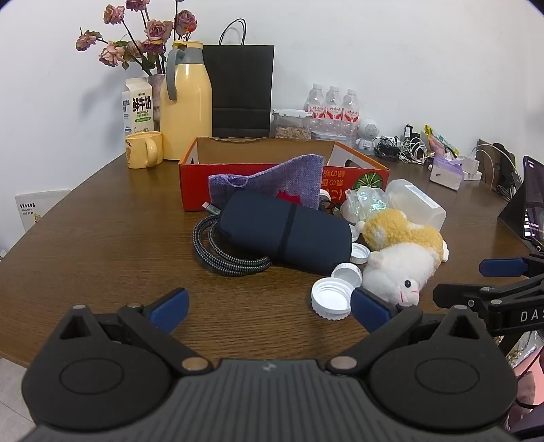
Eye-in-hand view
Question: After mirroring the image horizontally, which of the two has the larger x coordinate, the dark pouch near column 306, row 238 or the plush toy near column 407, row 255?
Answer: The dark pouch.

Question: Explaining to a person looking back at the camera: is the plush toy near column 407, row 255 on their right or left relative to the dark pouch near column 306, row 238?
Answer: Left.

